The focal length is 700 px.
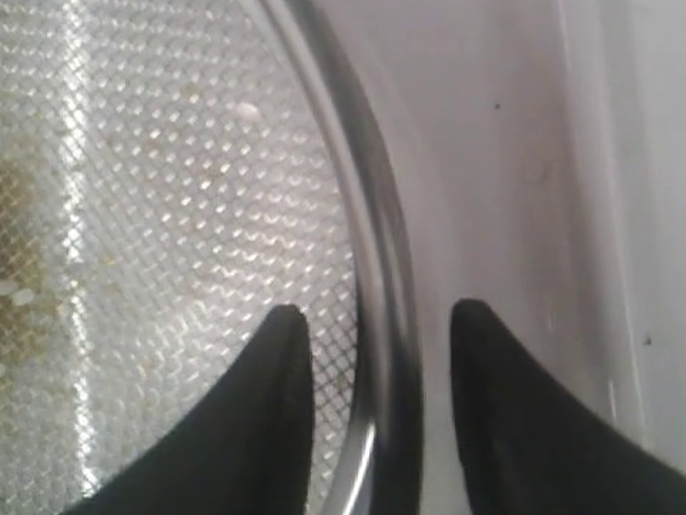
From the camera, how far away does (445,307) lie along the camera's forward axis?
137mm

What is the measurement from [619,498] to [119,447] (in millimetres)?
107

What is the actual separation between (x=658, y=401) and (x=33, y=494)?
0.417 feet

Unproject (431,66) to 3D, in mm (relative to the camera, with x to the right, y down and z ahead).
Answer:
(17, -36, 130)

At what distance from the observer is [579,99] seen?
12.7 centimetres

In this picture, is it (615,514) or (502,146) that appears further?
(502,146)

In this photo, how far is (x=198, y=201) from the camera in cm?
13.5

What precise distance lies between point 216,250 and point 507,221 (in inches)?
2.20

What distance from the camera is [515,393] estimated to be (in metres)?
0.093

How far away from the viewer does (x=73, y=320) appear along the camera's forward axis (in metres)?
0.145

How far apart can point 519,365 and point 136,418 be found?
84 mm

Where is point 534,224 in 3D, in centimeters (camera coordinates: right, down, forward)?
(3.6, -0.6, 13.2)

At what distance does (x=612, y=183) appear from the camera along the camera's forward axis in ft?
0.425

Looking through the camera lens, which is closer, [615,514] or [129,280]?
[615,514]

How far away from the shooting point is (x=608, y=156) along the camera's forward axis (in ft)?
0.422

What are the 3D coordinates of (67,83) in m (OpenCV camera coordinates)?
(-0.053, -0.034, 0.136)

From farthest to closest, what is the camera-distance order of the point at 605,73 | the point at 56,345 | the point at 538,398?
the point at 56,345
the point at 605,73
the point at 538,398

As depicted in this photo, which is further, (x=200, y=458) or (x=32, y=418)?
(x=32, y=418)

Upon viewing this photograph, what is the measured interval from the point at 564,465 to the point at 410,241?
64mm

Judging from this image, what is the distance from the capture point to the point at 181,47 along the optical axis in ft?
0.426

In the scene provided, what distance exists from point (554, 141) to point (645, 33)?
25 mm

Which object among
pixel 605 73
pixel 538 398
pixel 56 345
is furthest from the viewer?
pixel 56 345

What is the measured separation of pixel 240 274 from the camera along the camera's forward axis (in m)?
0.135
